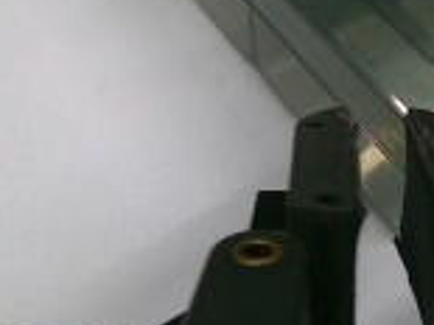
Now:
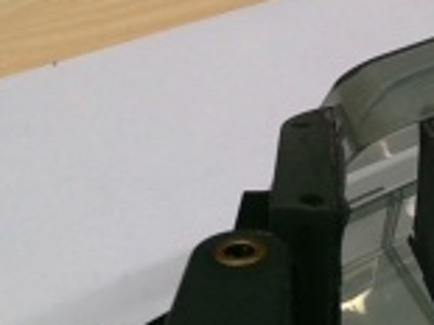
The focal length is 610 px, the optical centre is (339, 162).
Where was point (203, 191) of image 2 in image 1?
out of view
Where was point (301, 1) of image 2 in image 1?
out of view
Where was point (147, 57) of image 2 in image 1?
out of view
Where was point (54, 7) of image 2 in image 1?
out of view
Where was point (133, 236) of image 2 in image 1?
out of view
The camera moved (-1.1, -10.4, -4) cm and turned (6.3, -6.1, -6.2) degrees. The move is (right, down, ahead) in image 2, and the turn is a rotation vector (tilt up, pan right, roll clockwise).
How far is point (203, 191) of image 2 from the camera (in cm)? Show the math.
In image 1: out of view, so can't triangulate
Estimated depth ≈ 27.2 cm
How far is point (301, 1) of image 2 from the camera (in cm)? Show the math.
In image 1: out of view, so can't triangulate
Estimated depth ≈ 35.2 cm
